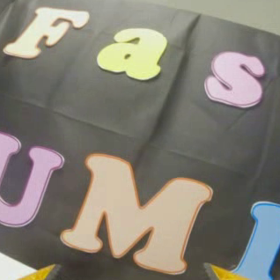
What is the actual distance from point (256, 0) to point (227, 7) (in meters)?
0.238

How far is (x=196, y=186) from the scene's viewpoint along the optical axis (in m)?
0.791

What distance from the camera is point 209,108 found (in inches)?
34.41

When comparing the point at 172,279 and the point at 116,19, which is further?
the point at 116,19

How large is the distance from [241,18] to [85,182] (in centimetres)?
186.4

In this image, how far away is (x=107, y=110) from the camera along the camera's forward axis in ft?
2.889

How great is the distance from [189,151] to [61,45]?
0.639 meters

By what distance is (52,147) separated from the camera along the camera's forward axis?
845 millimetres

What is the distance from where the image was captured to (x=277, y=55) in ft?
2.995

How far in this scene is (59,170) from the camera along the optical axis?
826 mm

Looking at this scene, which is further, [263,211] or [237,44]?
[237,44]

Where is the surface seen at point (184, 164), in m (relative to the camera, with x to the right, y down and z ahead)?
(0.131, 0.080, 0.821)

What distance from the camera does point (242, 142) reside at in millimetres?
828

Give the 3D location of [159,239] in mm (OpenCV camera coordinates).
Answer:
(57, 316, 751)

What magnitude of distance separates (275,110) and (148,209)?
53.6cm

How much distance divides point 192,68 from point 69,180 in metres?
0.578

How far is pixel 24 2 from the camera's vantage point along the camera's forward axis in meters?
1.091

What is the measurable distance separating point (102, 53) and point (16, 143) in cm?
45.6

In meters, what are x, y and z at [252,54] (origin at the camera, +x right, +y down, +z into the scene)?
(0.407, -0.355, 0.929)

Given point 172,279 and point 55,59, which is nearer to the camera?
point 172,279

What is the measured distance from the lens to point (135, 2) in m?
1.035
